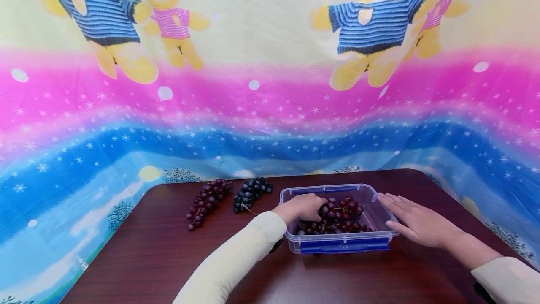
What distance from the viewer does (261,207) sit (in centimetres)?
64.5

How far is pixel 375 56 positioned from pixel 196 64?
16.42 inches

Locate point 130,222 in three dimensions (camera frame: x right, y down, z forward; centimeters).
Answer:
(-41.1, 23.8, 59.8)

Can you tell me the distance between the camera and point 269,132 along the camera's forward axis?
0.586 metres

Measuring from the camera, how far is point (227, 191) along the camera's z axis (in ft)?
2.162

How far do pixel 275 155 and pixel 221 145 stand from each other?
0.617 ft

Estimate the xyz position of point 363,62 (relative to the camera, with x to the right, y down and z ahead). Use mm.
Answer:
(217, -224, 443)

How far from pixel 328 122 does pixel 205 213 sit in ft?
1.494

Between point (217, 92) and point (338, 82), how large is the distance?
304mm

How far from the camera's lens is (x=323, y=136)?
0.587 m

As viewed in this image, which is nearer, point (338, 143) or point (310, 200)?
point (310, 200)

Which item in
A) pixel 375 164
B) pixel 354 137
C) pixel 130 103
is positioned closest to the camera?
pixel 130 103

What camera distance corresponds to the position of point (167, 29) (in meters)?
0.463

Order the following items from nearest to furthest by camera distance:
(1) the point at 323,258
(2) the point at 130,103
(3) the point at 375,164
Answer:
1. (1) the point at 323,258
2. (2) the point at 130,103
3. (3) the point at 375,164

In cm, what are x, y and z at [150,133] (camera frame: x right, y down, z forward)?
(-35.9, -6.5, 61.2)

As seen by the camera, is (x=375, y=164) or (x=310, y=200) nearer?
(x=310, y=200)

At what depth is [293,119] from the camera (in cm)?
55.3

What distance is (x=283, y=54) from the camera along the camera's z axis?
17.80 inches

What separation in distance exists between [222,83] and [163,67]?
0.527ft

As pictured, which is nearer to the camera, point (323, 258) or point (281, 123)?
point (323, 258)

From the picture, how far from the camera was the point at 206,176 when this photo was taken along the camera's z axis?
28.44 inches

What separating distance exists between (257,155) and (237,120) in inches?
5.85

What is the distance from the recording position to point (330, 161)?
68.8cm
